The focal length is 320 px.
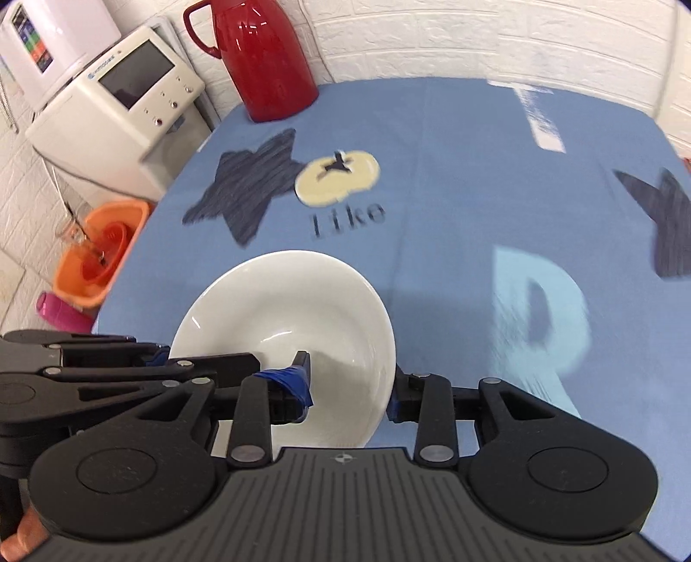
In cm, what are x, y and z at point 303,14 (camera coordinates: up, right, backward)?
(47.3, -7.4, -42.3)

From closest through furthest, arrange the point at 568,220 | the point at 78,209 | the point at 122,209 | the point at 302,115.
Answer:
the point at 568,220
the point at 302,115
the point at 122,209
the point at 78,209

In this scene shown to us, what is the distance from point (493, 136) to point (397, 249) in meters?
0.22

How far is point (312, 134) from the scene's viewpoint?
17.89 inches

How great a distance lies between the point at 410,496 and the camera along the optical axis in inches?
1.73

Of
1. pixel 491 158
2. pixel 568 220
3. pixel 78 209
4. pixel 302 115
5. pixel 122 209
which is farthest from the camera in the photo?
pixel 78 209

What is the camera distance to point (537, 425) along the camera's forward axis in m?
0.06

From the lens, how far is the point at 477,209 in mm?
312

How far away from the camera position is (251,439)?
62 millimetres

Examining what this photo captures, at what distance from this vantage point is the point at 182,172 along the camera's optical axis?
506 mm

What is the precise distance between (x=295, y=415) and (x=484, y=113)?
47.1 cm

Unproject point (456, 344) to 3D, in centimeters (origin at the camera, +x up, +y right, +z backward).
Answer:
(-5.2, 9.1, -24.9)

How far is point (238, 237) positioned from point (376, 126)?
0.818 feet

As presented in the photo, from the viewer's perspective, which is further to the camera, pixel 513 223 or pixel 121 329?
pixel 121 329

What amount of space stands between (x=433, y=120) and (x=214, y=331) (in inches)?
16.17

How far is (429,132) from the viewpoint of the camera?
15.55 inches

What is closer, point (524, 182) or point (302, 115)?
point (524, 182)

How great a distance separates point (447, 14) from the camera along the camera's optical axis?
1.205 feet

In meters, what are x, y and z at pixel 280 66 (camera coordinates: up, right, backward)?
(0.354, -0.106, -0.440)

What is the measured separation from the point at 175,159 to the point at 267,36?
0.36 metres

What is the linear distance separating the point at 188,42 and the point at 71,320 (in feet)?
2.13

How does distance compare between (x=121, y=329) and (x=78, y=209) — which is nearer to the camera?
(x=121, y=329)

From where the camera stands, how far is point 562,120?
0.36m
